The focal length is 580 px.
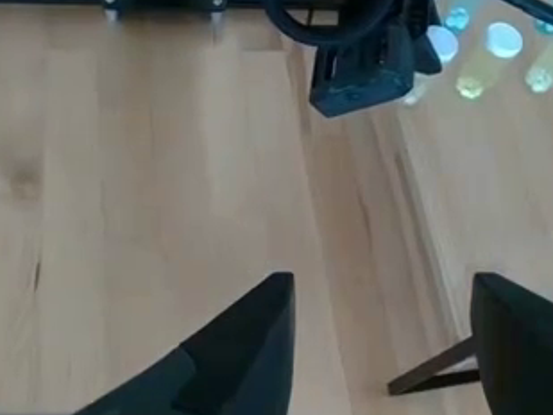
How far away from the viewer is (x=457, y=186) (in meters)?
0.406

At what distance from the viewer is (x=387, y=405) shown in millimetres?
477

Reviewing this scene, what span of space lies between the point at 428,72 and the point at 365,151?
0.216m

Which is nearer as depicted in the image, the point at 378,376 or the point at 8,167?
the point at 378,376

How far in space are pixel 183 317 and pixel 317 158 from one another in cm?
20.3

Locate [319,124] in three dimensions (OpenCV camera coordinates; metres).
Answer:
(0.045, -0.085, 0.589)

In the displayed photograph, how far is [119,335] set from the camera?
0.470 meters

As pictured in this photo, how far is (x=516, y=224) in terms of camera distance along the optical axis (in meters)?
0.400

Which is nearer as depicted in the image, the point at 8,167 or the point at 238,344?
the point at 238,344

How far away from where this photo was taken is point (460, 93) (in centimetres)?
44.4

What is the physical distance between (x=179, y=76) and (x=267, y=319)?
21.00 inches

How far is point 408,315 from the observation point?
0.514 metres

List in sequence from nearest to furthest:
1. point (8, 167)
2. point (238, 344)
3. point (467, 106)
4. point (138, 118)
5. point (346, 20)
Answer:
1. point (238, 344)
2. point (346, 20)
3. point (467, 106)
4. point (8, 167)
5. point (138, 118)

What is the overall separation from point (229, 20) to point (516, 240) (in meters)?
0.393

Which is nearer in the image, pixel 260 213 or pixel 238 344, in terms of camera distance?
pixel 238 344

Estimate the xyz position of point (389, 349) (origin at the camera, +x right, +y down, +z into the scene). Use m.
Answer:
(0.099, 0.124, 0.498)

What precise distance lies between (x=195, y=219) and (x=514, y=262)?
10.80 inches

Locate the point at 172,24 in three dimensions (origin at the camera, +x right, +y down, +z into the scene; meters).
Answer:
(-0.108, -0.194, 0.615)

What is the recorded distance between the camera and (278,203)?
544 millimetres

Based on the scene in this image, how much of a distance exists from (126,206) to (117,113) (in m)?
0.099

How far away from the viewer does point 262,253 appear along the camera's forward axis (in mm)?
520

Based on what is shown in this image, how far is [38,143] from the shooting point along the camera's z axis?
532mm

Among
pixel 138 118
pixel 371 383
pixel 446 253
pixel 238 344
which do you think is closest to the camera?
pixel 238 344
